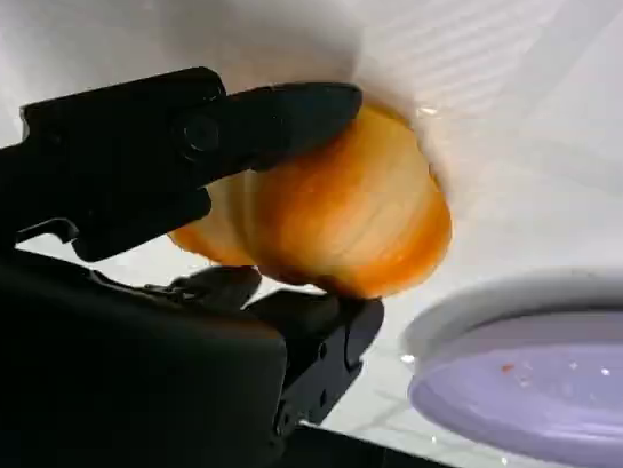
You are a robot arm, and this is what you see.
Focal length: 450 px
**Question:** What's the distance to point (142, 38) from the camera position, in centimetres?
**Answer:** 13.9

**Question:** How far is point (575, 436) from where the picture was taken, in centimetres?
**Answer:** 30.2

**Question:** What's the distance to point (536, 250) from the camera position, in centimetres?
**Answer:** 17.5

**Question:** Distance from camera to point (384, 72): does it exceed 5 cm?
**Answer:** Yes.

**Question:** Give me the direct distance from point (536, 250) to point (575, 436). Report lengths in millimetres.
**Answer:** 201

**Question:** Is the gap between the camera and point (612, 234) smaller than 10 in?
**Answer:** Yes.

